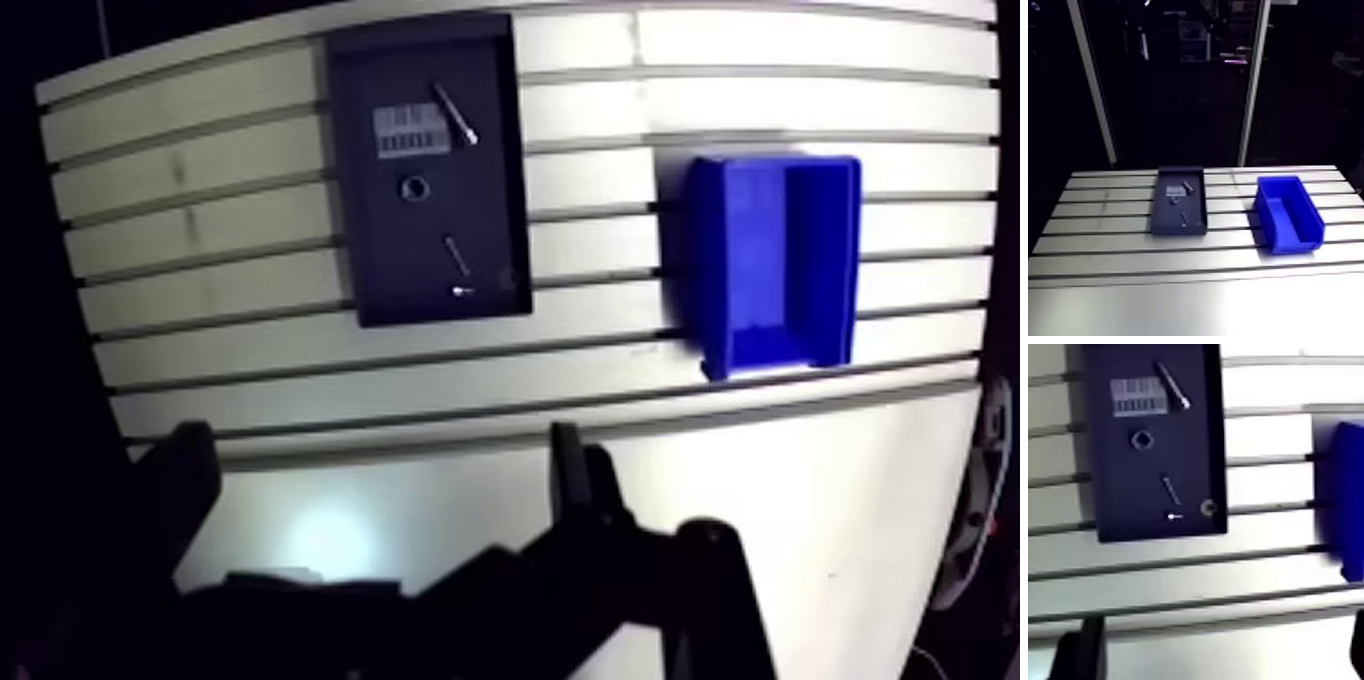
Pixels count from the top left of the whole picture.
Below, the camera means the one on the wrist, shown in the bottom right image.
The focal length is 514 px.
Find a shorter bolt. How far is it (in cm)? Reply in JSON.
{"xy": [1171, 488], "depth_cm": 49.0}
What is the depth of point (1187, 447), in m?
0.479
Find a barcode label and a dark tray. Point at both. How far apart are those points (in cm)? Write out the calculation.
Barcode label: pixel (1137, 399), depth ≈ 46.0 cm
Dark tray: pixel (1112, 484), depth ≈ 49.1 cm
Difference in the image plane ≈ 8.1 cm
Depth difference = 49.1 − 46.0 = 3.1 cm
Straight-line distance = √(difference in the image plane² + depth difference²) = √(8.1² + 3.1²) = 8.7 cm
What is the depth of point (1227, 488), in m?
0.500
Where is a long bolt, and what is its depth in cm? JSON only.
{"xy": [1174, 386], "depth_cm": 44.7}
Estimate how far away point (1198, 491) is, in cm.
49.5
